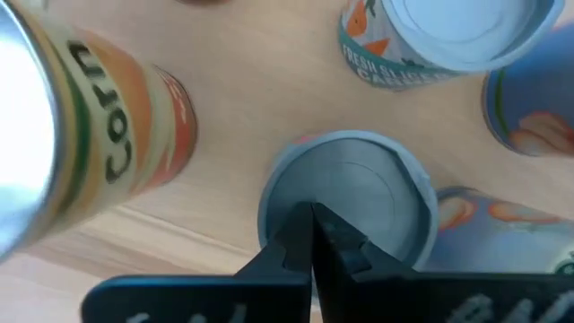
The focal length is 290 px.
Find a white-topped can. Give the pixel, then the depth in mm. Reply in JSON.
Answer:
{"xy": [448, 40], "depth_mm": 105}

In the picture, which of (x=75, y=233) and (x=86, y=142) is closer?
(x=86, y=142)

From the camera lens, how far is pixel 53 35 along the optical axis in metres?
0.06

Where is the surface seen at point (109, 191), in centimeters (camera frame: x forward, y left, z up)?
(7.9, 4.8, -0.8)

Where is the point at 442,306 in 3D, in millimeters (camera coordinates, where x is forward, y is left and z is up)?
(36, -20, -18)

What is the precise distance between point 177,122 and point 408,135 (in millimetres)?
121

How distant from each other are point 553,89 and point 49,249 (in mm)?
307

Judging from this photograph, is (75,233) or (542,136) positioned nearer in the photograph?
(542,136)

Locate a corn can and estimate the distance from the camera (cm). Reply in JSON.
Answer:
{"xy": [85, 147], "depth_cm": 6.4}

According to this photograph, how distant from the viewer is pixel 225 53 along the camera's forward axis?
0.15 metres

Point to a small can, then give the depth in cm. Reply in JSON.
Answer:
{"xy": [359, 183], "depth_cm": 10.8}

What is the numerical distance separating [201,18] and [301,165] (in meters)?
0.10

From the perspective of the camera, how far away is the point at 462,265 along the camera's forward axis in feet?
0.36

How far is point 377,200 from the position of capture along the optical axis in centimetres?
10.9

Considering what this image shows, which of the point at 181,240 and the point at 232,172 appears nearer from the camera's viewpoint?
the point at 232,172

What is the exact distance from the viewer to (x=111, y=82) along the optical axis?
0.07 metres

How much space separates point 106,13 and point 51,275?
18.6 centimetres

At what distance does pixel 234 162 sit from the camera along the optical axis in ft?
0.53

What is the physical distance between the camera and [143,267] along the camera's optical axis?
0.21 meters

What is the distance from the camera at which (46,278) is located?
20.9 centimetres
